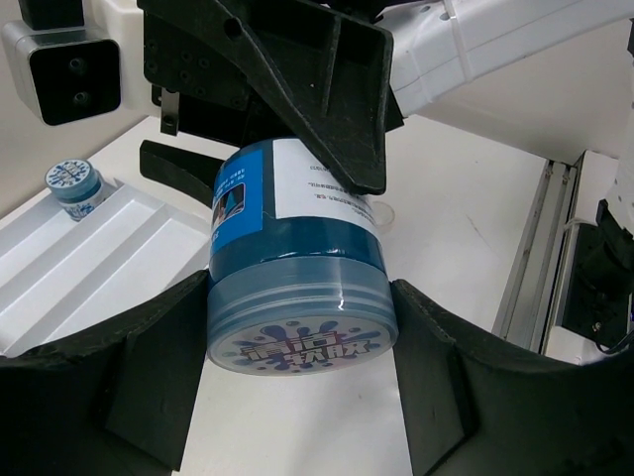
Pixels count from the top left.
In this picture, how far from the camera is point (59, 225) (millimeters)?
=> 577 millimeters
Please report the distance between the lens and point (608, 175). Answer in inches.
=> 25.9 inches
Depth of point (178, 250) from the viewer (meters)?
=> 0.551 meters
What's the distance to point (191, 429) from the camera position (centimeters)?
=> 41.1 centimeters
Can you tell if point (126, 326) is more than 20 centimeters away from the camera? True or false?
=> false
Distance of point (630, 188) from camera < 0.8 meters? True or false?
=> true
